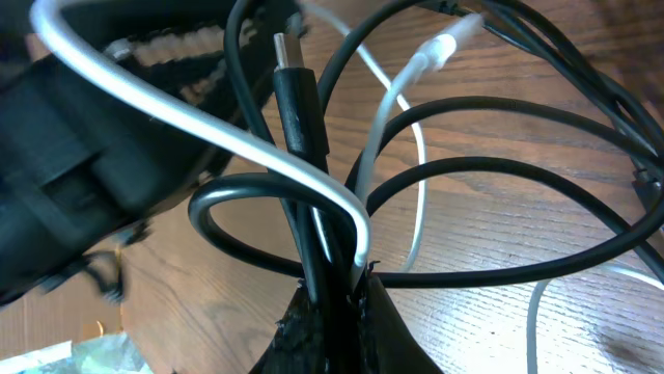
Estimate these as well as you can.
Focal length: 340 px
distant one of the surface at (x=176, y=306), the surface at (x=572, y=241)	the surface at (x=176, y=306)
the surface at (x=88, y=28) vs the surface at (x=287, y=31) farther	the surface at (x=287, y=31)
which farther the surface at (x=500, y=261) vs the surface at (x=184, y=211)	the surface at (x=184, y=211)
